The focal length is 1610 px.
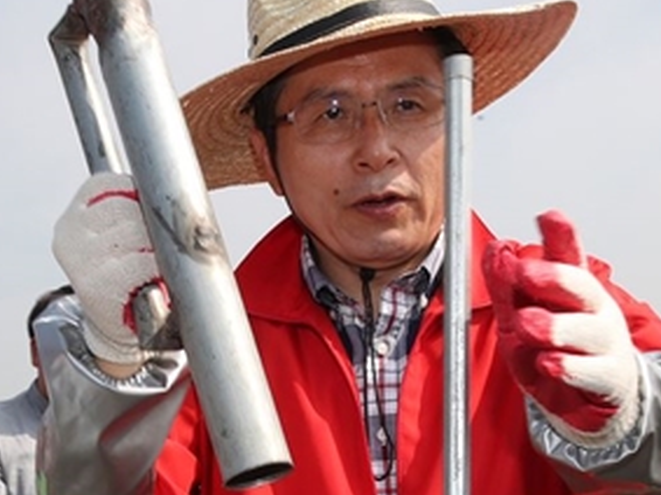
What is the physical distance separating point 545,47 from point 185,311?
1025mm

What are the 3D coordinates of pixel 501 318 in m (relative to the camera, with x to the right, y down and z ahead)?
(0.17, 0.07, 1.57)

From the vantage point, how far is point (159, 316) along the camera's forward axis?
1.53m

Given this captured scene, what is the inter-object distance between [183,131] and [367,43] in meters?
0.61

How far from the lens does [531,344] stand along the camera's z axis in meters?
1.52

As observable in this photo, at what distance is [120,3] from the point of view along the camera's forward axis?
1.50 meters

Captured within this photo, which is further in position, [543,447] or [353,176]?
[353,176]

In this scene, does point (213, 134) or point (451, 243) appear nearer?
point (451, 243)

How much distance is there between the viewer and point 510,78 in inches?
94.3

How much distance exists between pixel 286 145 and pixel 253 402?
31.7 inches

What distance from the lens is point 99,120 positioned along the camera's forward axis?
1612mm

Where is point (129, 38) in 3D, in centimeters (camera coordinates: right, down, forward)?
(-18, -19, 148)

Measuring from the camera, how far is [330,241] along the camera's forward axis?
6.69ft

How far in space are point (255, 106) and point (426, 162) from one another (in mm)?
327

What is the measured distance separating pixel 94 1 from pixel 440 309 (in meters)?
0.63

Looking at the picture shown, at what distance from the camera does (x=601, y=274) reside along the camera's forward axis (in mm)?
1867

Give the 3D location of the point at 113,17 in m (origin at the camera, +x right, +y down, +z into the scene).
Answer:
(-0.20, -0.21, 1.49)

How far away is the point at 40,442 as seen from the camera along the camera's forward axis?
1.72m

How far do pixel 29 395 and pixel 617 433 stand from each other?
131 inches

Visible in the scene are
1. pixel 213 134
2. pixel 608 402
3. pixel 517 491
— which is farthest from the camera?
pixel 213 134

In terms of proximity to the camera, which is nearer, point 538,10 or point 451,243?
point 451,243

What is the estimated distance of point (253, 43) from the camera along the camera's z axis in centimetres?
215

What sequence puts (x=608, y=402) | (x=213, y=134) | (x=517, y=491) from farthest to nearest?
(x=213, y=134) > (x=517, y=491) > (x=608, y=402)
